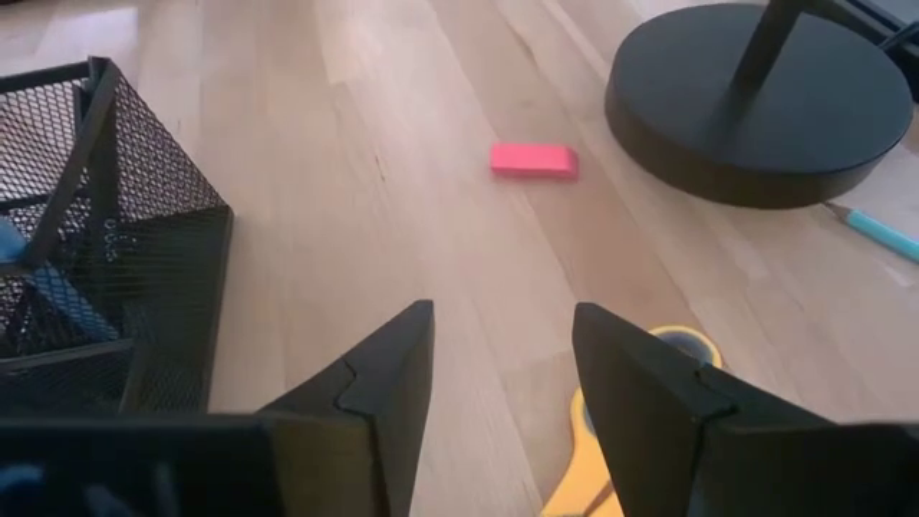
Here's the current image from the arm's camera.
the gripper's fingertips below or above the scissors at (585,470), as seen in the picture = Above.
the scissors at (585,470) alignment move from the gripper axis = 0.036 m to the right / 0.078 m down.
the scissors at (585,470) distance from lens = 0.170 m.
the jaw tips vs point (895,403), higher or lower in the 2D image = Higher.
